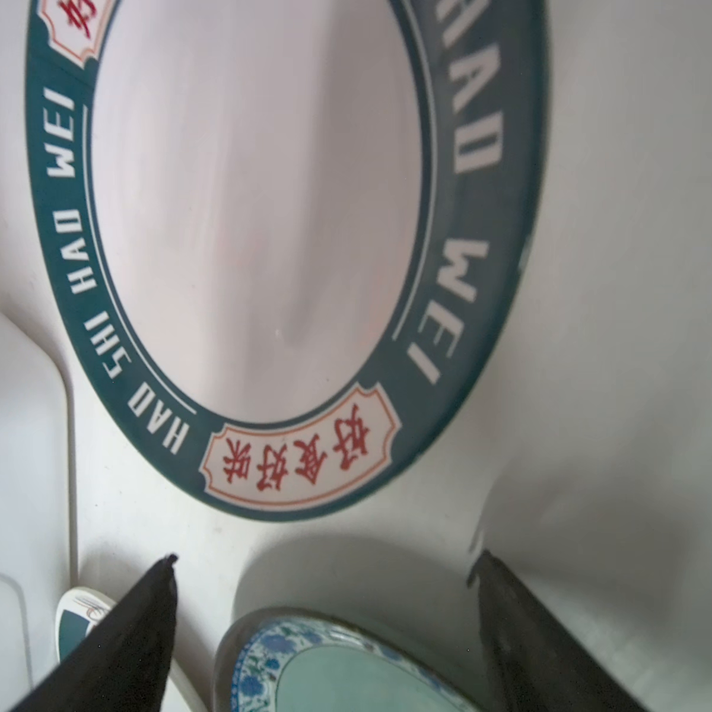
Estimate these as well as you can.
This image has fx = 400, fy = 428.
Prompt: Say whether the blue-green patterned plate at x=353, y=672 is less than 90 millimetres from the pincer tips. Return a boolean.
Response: true

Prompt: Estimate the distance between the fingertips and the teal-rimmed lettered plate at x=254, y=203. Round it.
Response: Around 10 centimetres to the teal-rimmed lettered plate at x=254, y=203.

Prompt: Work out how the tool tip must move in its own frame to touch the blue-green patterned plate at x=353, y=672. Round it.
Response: The fingertips will meet the blue-green patterned plate at x=353, y=672 after a gripper-frame move of 1 centimetre to the right, 6 centimetres down and 1 centimetre forward.

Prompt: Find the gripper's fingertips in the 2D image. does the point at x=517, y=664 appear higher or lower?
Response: In the 2D image, the point at x=517, y=664 appears lower than the gripper's fingertips.

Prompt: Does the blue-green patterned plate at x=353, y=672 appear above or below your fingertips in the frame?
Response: In the frame, the blue-green patterned plate at x=353, y=672 is below the fingertips.

